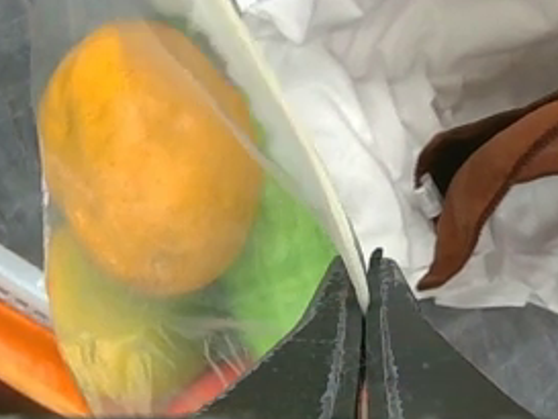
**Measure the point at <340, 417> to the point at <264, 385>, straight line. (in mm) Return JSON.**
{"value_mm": 13}

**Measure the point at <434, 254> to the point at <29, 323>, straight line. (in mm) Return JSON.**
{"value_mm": 249}

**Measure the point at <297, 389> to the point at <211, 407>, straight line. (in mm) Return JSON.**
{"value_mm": 9}

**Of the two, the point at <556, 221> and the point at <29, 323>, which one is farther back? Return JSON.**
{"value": "point at <556, 221>"}

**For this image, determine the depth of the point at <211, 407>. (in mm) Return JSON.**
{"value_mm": 85}

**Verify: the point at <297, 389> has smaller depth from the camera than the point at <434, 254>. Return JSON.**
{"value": true}

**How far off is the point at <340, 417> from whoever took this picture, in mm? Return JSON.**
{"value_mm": 79}

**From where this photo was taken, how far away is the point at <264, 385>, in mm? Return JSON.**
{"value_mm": 89}

